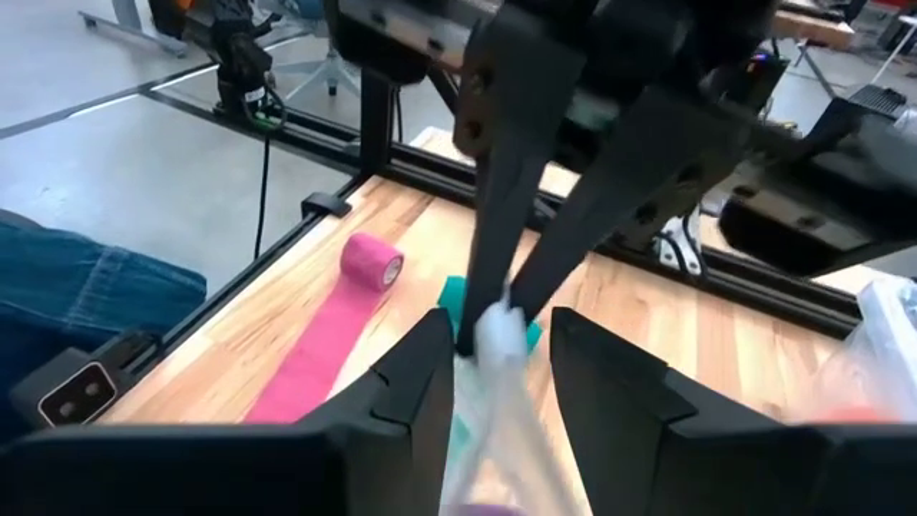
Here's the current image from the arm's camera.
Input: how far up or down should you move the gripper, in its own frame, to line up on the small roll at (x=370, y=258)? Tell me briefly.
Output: Shift 11.6 cm down.
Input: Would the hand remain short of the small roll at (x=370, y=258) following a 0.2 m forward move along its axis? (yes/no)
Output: yes
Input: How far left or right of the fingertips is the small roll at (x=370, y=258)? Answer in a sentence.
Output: In the left-right direction, the small roll at (x=370, y=258) is displaced from the claw by 9.9 cm left.
